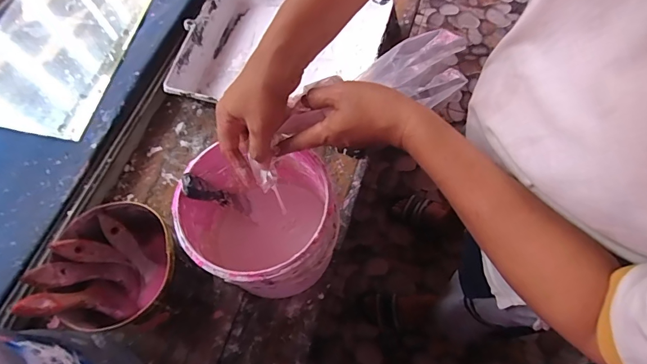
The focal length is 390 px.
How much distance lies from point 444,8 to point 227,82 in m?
1.379

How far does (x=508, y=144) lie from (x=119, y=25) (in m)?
0.795

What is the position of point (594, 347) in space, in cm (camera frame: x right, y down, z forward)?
(20.4, 12.5, 28.7)

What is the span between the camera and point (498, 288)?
0.520 metres

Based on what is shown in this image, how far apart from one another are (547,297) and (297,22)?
0.316m

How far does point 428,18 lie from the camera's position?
1.739 meters

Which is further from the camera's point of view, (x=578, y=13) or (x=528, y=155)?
(x=528, y=155)

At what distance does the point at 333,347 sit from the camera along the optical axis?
4.082 ft

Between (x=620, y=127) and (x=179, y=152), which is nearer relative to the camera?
(x=620, y=127)

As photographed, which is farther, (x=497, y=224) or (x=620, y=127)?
(x=497, y=224)

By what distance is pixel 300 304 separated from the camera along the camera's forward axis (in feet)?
1.963

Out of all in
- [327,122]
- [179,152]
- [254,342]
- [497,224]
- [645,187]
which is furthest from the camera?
[179,152]

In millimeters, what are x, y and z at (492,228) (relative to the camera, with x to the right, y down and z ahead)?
(142, 39, 323)

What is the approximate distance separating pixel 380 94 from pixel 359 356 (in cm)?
108.6

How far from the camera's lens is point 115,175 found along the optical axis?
0.672 meters

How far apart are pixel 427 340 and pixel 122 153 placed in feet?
3.486

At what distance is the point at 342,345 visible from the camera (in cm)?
124.7

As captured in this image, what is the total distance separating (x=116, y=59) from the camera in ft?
2.434

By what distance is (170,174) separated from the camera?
0.688 metres

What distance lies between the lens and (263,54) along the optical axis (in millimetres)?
372

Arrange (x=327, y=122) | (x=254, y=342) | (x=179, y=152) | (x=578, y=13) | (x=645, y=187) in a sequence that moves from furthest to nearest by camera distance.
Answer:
(x=179, y=152), (x=254, y=342), (x=327, y=122), (x=578, y=13), (x=645, y=187)

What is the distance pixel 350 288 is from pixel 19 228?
934 mm

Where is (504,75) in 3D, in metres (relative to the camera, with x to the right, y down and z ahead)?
(0.178, -0.104, 0.378)
